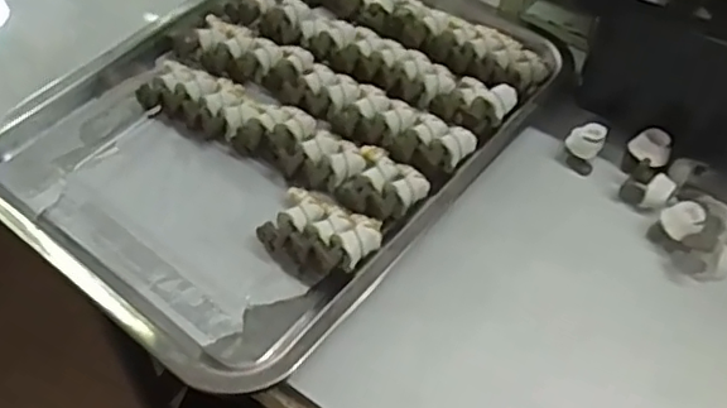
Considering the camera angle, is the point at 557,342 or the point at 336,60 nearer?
the point at 557,342

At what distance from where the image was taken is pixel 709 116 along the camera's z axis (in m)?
0.50

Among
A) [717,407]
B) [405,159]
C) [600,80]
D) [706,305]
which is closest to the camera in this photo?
[717,407]

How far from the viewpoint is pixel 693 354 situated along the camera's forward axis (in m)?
0.39

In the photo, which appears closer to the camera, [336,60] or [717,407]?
[717,407]

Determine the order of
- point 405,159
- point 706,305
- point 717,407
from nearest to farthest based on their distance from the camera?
point 717,407 → point 706,305 → point 405,159

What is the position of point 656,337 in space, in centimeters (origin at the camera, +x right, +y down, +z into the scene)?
(15.6, 7.2, 39.7)

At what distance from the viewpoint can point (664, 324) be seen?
15.80 inches

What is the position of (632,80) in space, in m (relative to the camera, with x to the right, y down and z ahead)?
(0.180, -0.083, 0.501)

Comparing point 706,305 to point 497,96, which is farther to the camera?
point 497,96

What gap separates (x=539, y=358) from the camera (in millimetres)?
391

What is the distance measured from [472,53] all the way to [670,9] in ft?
0.43

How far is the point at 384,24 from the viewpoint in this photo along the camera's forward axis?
1.757 feet

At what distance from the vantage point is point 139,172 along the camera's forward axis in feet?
1.49

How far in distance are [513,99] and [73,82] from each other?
29.5 cm

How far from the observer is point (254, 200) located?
0.45 meters

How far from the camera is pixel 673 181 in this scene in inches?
17.88

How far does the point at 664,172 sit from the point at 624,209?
0.115ft

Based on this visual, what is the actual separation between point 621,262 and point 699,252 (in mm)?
41

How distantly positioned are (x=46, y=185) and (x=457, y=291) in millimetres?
263

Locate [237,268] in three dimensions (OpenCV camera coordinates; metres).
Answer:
(-0.072, 0.037, 0.411)

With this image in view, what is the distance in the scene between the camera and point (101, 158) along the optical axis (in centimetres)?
46.3

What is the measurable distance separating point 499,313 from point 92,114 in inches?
11.77
